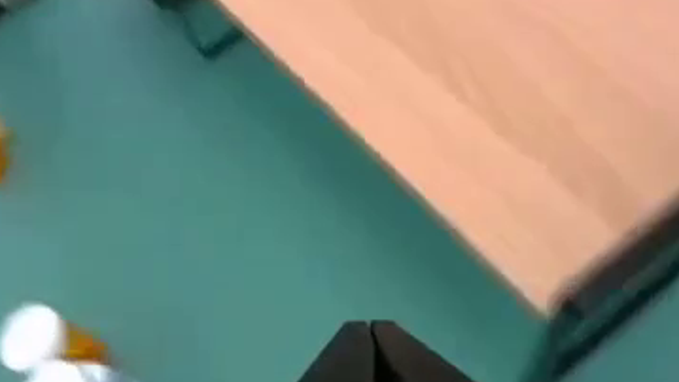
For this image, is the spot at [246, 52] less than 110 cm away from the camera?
Yes.

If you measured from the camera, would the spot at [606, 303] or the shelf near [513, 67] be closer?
Looks like the spot at [606, 303].

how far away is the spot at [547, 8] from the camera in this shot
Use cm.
The camera is 31.7 cm from the spot at [547, 8].

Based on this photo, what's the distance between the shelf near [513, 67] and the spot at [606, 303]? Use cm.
I get 12.1 cm.

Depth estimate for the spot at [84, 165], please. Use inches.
About 20.6 in from the camera.

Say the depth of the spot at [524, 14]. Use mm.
About 318 mm.

